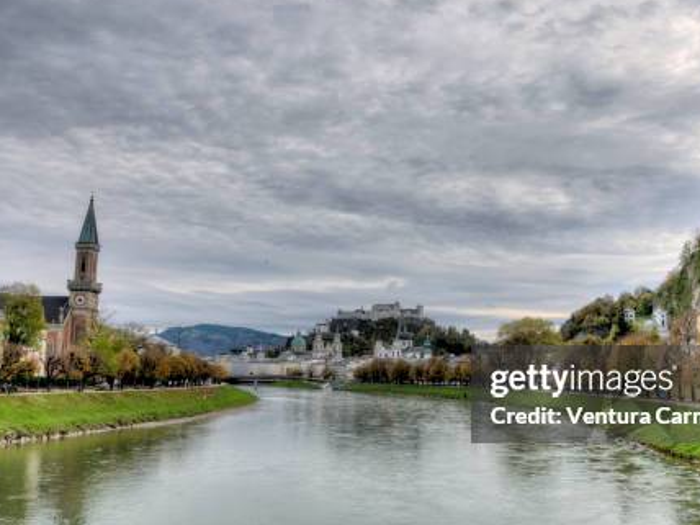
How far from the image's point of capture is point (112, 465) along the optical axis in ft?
128

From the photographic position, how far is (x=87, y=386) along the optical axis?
247ft

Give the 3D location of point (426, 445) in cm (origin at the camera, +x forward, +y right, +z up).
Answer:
(5129, 529, -1271)

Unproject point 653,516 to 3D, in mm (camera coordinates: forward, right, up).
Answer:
(27133, 11311, -9447)

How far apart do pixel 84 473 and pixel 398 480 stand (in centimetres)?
1488

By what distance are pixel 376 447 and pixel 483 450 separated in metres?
7.15

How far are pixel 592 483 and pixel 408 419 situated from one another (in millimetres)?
44138

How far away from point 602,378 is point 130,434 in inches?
1867

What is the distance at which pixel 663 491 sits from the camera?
106 feet

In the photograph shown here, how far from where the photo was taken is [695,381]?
2486 inches

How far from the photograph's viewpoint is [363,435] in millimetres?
59134

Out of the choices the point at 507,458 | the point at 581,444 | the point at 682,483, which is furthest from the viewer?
the point at 581,444

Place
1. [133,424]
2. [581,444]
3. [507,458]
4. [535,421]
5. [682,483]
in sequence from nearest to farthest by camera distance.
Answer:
[682,483] < [507,458] < [581,444] < [133,424] < [535,421]

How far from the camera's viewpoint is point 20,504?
27.5 m

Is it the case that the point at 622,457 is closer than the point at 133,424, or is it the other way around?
the point at 622,457

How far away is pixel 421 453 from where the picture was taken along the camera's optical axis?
152 ft

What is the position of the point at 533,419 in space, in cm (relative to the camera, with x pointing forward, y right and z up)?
(7670, 1920, -1637)

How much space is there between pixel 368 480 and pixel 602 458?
16763 millimetres

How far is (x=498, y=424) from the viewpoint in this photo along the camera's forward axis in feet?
233

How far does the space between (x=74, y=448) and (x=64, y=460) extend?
549 cm

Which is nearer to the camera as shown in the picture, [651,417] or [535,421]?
[651,417]

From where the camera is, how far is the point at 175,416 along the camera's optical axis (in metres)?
75.7

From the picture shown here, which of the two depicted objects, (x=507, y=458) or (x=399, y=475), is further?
(x=507, y=458)
